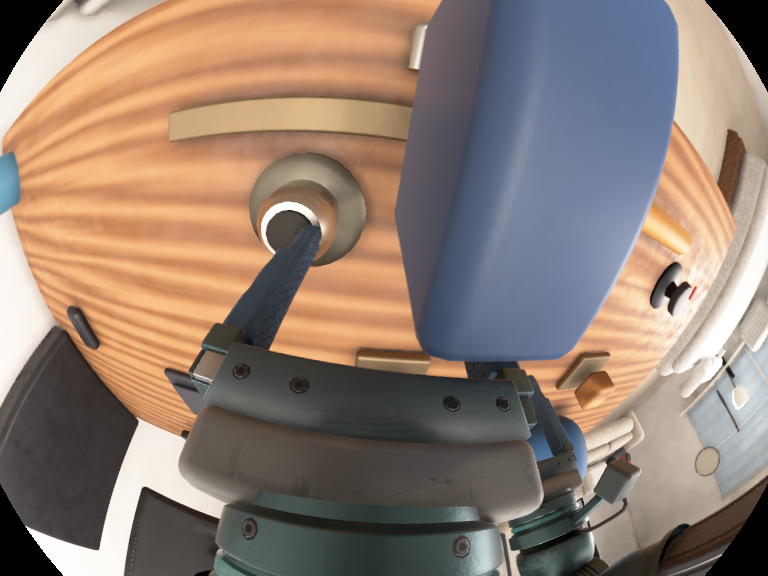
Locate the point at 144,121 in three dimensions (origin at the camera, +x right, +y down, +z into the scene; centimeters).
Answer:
(-22.6, -15.7, 13.2)

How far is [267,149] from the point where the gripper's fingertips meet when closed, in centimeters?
12.3

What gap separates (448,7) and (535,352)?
98 mm

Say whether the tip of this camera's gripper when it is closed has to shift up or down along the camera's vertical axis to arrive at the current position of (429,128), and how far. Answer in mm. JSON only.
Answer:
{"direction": "up", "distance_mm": 17}

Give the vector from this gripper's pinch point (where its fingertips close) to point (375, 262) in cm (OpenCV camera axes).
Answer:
(-0.6, 0.3, 6.7)

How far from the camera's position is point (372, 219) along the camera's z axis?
0.209 metres

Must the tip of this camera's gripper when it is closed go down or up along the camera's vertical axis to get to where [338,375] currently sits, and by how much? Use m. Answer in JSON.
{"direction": "down", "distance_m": 0.047}

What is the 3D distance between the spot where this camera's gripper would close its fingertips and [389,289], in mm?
89

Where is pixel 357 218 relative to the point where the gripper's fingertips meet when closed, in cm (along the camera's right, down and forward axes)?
(-1.9, -2.8, 3.1)

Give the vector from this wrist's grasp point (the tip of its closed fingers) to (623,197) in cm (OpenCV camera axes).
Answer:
(4.7, 0.9, -13.4)

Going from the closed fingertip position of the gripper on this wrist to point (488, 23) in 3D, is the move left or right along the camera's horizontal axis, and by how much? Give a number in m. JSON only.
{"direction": "right", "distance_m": 0.018}

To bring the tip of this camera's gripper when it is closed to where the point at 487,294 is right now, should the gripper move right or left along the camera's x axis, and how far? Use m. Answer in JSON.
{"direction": "right", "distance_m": 0.020}

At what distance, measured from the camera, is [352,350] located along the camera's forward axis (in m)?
0.300

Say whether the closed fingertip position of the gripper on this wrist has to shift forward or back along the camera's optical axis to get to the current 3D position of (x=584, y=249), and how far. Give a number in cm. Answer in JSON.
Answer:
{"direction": "back", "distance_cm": 12.7}

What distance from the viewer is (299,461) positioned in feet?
0.131

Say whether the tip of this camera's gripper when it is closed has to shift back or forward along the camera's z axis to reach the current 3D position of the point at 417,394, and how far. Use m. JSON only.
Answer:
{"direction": "back", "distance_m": 0.107}

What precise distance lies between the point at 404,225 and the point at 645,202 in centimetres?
7.4

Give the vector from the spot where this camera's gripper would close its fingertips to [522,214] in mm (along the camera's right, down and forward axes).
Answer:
(23, 15, -131)

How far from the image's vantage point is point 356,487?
1.49 inches
